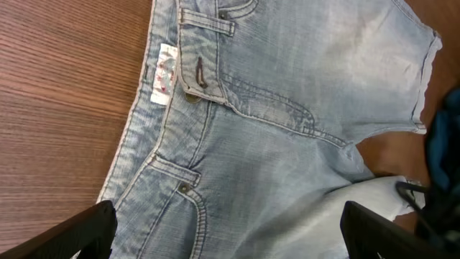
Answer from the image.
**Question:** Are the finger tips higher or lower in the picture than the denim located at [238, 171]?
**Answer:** Lower

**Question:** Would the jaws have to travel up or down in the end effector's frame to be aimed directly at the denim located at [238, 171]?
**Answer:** Down

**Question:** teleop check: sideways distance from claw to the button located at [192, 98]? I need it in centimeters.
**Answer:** 3.4 centimeters left

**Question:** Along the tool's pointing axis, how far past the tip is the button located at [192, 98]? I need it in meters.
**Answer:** Roughly 0.131 meters

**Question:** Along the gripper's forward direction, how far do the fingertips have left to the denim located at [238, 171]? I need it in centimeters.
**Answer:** Roughly 13.7 centimeters

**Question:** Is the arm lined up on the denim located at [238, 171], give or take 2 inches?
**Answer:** No

